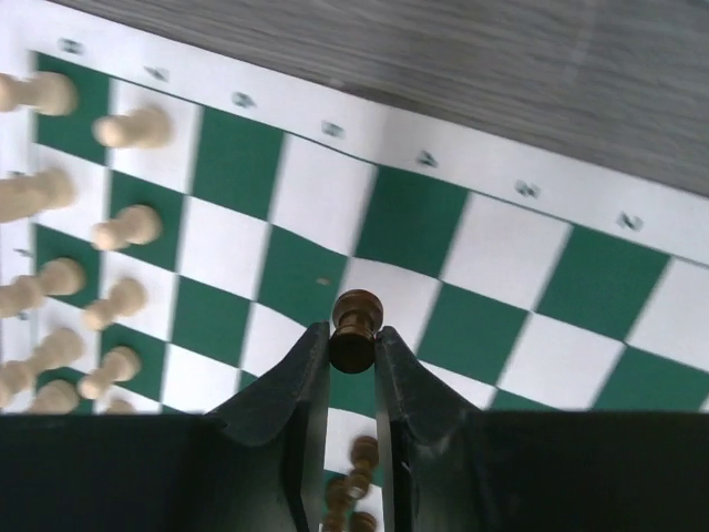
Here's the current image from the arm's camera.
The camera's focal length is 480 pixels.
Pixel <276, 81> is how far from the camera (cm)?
Approximately 17.6 centimeters
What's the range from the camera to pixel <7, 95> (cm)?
Approximately 16.9 centimeters
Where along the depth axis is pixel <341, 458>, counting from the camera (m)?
Approximately 0.228 meters
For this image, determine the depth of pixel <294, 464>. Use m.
Approximately 0.063 meters
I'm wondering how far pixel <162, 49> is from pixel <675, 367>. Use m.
Approximately 0.229 meters
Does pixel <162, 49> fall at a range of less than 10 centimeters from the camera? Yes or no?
No
